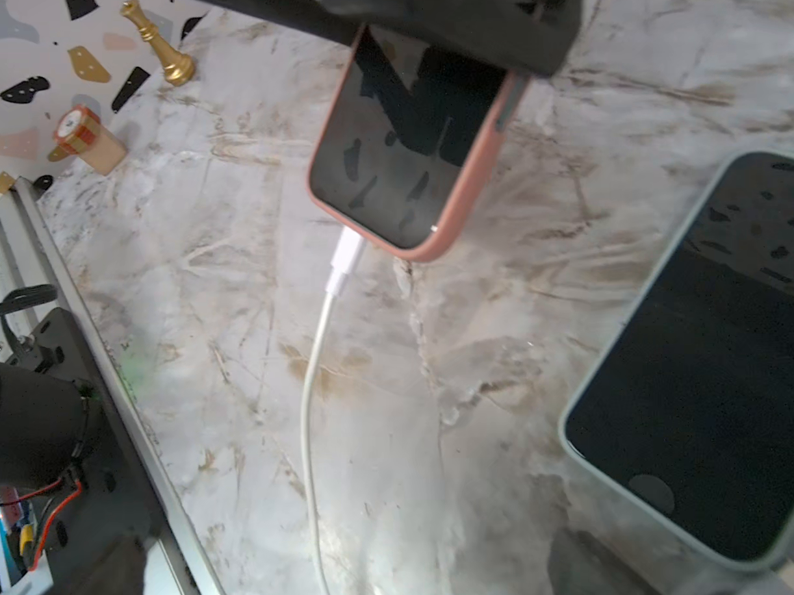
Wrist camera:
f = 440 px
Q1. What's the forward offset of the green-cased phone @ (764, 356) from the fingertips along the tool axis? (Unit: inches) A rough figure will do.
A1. 3

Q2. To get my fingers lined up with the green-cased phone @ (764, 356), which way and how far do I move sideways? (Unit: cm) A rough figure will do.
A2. 15 right

